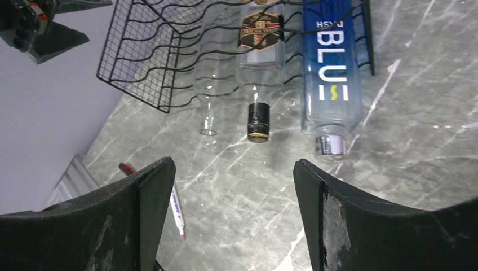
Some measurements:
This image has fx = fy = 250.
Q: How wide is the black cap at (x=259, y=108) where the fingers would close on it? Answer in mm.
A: 26
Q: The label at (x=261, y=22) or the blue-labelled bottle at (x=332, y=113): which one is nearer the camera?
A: blue-labelled bottle
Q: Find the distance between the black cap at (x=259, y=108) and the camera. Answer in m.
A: 0.310
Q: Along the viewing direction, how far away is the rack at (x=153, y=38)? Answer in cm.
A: 60.1
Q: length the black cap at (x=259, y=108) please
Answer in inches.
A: 2.0
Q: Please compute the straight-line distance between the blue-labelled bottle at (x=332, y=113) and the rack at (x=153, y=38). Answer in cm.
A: 51.4
